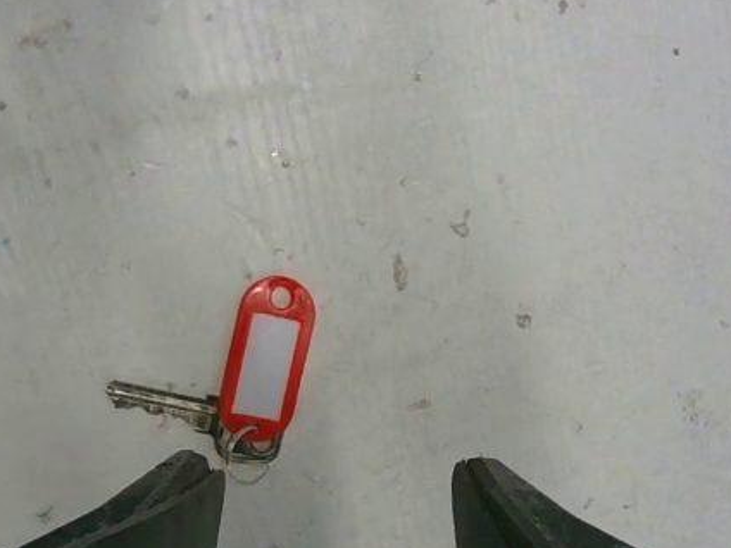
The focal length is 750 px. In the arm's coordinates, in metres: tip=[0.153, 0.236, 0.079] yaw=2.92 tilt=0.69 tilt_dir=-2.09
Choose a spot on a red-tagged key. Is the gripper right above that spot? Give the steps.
Red-tagged key: at (274, 316)
Going straight down, the gripper lands at: (274, 383)
Error right in the image ≈ 0.001 m
Error up in the image ≈ 0.020 m
Image right, in the arm's axes = (cos(yaw), sin(yaw)) = (cos(2.92), sin(2.92)) = (-0.976, 0.220)
Image up, in the arm's axes = (-sin(yaw), cos(yaw)) = (-0.220, -0.976)
Move = error right × image right + error up × image up = 0.001 × (-0.976, 0.220) + 0.020 × (-0.220, -0.976) = (-0.005, -0.019) m
Goal = tip + move = (0.153, 0.236) + (-0.005, -0.019) = (0.148, 0.217) m
Length of the move = √((-0.005)² + (-0.019)²) = 0.01965 m
Lined up (within 0.02 m)? 0.01965 < 0.02, so yes
